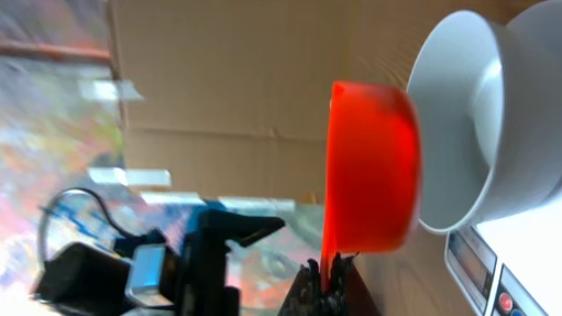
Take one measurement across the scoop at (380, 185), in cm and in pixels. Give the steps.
Real size ≈ 2.5 cm
Opposite edges: (327, 183), (418, 188)
Size in the image = √((418 − 327)² + (188 − 183)²) = 91 px
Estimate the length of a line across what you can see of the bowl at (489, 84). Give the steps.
Real size ≈ 9.2 cm
Opposite edges: (484, 19), (503, 216)
Size in the image = √((503 − 484)² + (216 − 19)²) = 198 px
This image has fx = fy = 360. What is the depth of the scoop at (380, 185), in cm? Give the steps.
Depth = focal length × real size ÷ size in the image = 360 × 2.5 ÷ 91 = 9.9 cm
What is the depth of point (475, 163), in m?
0.241
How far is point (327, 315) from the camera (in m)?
0.070
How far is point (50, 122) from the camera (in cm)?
97.7
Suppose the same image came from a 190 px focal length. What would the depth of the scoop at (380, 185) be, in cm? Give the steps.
Depth = focal length × real size ÷ size in the image = 190 × 2.5 ÷ 91 = 5.2 cm
